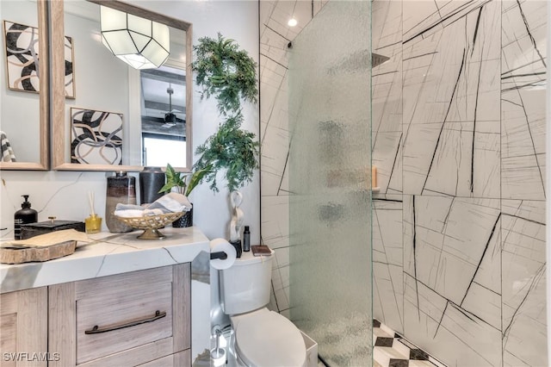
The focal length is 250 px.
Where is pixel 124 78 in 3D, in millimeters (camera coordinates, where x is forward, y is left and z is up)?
(1365, 815, 564)

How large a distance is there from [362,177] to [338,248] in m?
0.43

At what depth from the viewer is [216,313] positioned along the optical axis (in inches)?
63.3

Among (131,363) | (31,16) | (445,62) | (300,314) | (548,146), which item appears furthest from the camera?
(300,314)

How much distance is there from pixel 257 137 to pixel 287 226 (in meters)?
0.70

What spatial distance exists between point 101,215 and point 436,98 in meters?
2.04

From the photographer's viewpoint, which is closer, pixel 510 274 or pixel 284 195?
pixel 510 274

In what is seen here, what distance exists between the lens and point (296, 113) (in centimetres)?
179

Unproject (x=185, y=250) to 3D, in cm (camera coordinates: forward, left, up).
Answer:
(95, 34, -25)

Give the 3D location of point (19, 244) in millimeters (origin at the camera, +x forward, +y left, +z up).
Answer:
(763, 772, -183)

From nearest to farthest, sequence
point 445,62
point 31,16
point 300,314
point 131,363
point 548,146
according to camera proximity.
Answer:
point 548,146 < point 131,363 < point 31,16 < point 445,62 < point 300,314

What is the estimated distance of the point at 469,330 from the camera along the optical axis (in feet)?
4.64

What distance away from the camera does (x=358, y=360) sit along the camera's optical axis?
1218 mm

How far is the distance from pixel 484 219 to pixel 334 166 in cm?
84

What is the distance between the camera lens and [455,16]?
4.79 ft

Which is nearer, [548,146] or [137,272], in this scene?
[548,146]

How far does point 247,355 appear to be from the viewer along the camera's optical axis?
113cm

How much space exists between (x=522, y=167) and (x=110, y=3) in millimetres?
2225

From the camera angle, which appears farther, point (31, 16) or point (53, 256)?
point (31, 16)

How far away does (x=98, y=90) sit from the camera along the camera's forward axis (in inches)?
51.2

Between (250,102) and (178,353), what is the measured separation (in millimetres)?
1488

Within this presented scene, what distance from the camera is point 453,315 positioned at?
4.92ft

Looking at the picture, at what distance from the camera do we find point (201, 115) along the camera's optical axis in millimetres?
1624
